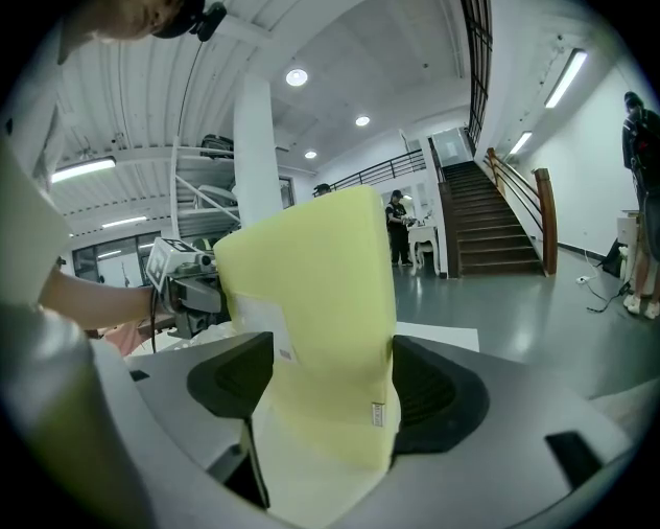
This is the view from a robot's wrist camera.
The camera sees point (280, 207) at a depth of 1.051 meters.
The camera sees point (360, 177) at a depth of 6.183 meters.
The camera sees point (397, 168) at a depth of 5.160 meters.
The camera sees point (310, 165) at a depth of 7.151 meters.
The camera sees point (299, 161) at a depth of 6.621 meters.
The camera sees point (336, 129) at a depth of 5.050 meters.
